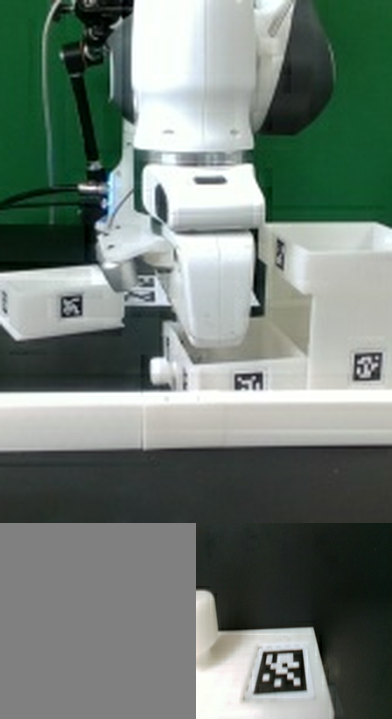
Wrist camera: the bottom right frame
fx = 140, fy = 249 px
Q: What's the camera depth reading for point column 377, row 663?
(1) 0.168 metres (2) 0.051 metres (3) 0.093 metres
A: 3
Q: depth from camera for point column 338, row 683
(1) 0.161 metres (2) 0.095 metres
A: 2
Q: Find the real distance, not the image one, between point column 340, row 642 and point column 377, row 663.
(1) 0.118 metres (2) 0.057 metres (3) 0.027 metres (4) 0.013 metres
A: 3
